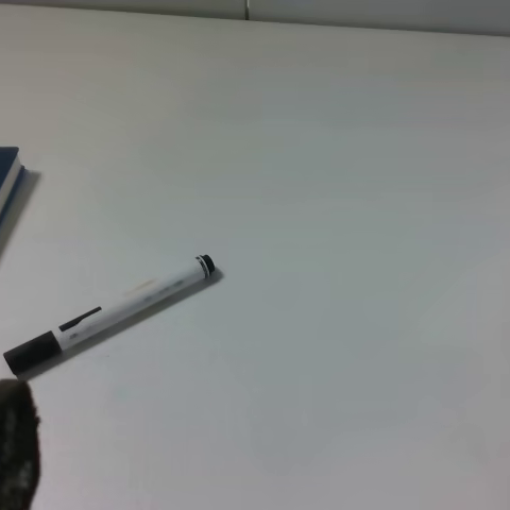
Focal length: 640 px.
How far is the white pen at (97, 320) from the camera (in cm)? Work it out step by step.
Real size ≈ 14.3 cm
Endpoints: (8, 365), (213, 263)
Size in the image = √((213 - 8)² + (365 - 263)²) = 229 px
Distance from the camera = focal length × real size / size in the image = 640 × 14.3 / 229 = 40.0 cm
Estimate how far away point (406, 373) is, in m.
0.39
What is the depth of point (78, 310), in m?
0.42
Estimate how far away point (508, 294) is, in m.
0.43
